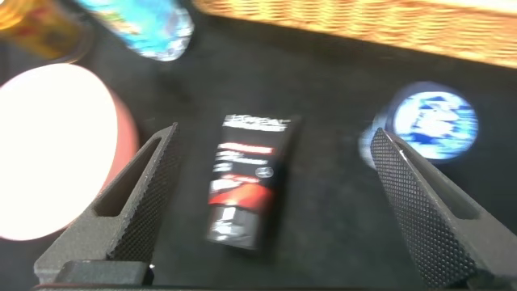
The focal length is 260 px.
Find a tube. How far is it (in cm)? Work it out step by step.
Position in the image: (250, 153)
Endpoints: (231, 245), (261, 117)
Size in the image = sqrt((261 - 231)^2 + (245 - 117)^2) = 131 px
Real size: about 11.9 cm
Distance from the camera = focal length * real size / size in the image = 260 * 11.9 / 131 = 23.6 cm
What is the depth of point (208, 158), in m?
0.27
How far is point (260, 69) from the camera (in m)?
0.27
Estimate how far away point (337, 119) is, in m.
0.25
